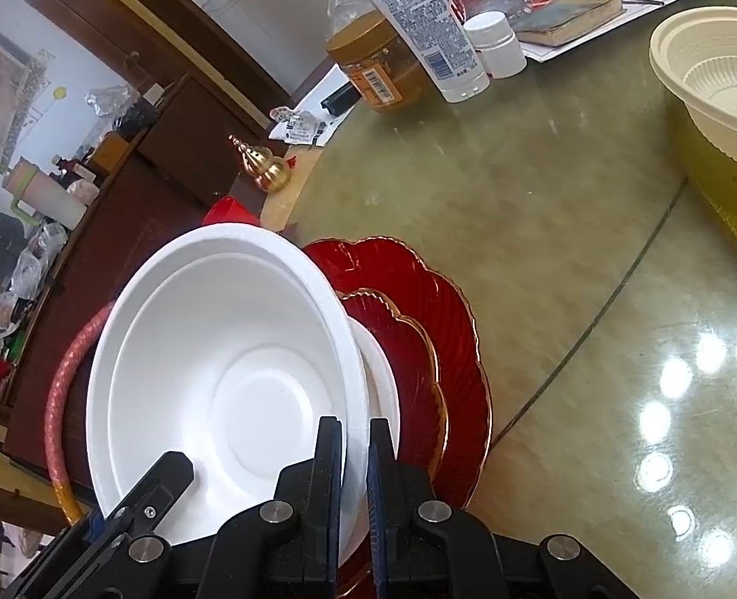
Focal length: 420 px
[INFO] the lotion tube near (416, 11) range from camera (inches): 10
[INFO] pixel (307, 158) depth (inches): 19
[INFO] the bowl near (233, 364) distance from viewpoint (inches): 8
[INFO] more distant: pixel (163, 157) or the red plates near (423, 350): pixel (163, 157)
